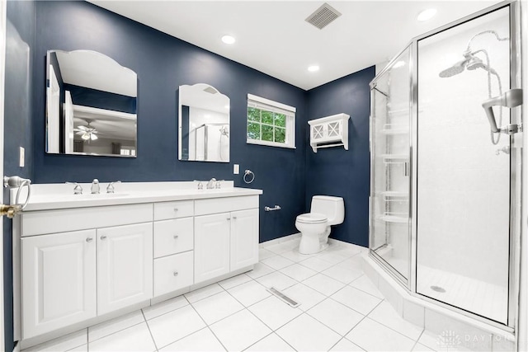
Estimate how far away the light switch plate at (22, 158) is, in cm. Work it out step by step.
Endpoints: (22, 146), (22, 167)
Physical size ≈ 12.9 cm
Apparent size = 167 − 146 = 21 px
Focal length ≈ 220 px
Depth = focal length × physical size ÷ apparent size = 220 × 12.9 ÷ 21 = 135.1 cm
